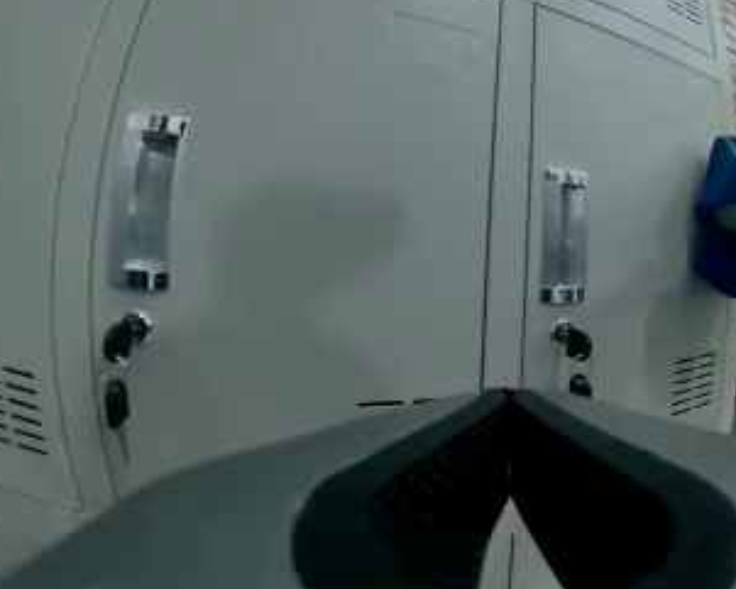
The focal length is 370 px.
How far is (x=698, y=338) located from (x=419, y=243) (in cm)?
30.0

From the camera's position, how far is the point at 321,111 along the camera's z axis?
0.756ft

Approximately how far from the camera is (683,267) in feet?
0.861

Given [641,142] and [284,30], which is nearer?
[284,30]

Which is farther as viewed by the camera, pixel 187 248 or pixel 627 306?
pixel 627 306

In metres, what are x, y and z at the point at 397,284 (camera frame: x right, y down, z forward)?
(0.019, -0.006, 0.247)

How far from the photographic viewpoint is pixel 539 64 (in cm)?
23.3

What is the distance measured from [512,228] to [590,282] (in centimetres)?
8.3

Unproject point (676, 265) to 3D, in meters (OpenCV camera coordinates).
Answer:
(0.279, -0.016, 0.262)

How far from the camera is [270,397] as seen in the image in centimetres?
25.1

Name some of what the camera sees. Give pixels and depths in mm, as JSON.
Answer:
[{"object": "cloth", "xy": [727, 255], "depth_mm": 236}]

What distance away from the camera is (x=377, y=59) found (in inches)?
8.95

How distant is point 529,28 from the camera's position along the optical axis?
22.9 cm

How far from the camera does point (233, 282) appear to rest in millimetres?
241

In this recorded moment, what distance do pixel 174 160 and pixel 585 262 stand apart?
0.982 feet

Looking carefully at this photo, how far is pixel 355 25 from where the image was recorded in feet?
0.733

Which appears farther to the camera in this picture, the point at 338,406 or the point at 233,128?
the point at 338,406
